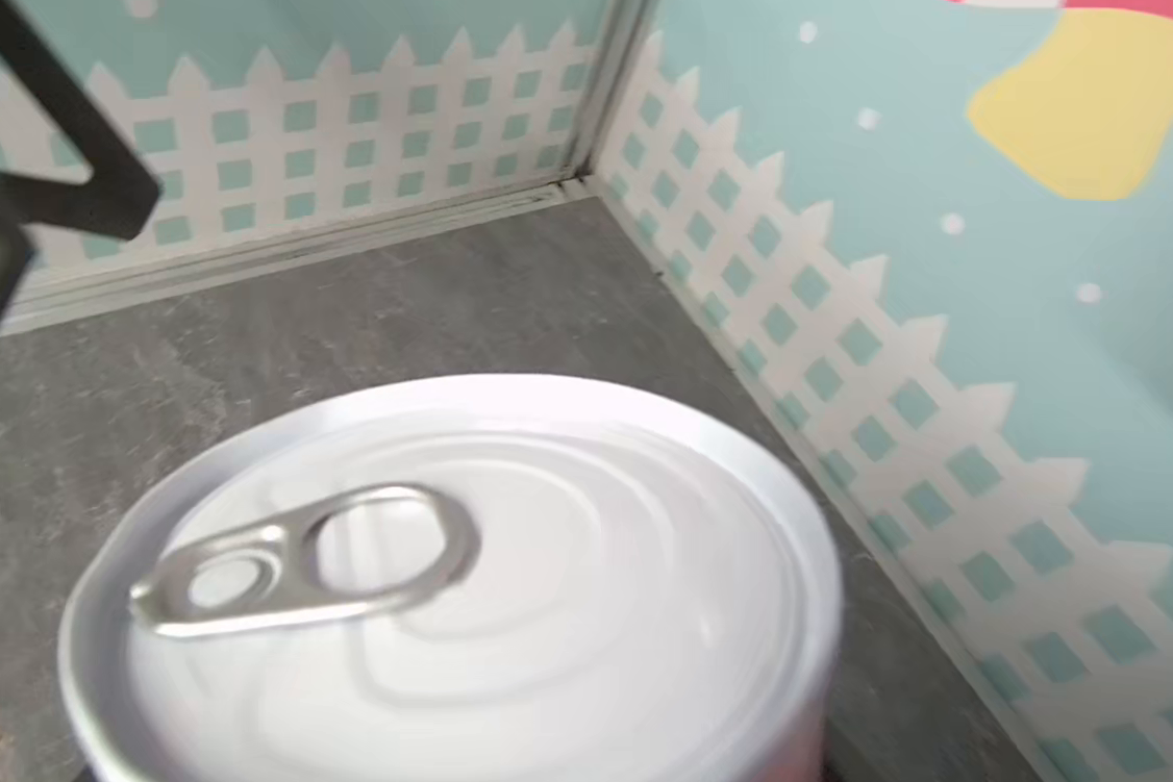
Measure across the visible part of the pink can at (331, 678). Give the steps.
Real size ≈ 6.4 cm
Endpoints: (60, 678), (827, 678)
Size in pixels = 827 - 60 = 767 px
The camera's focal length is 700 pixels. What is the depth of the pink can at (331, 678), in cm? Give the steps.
Distance = focal length · real size / size in pixels = 700 · 6.4 / 767 = 5.8 cm
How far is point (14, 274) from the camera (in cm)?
7.9
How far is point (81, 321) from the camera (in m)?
0.56
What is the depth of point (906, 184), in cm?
51.9
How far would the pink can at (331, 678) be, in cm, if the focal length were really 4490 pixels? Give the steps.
Distance = focal length · real size / size in pixels = 4490 · 6.4 / 767 = 37.5 cm
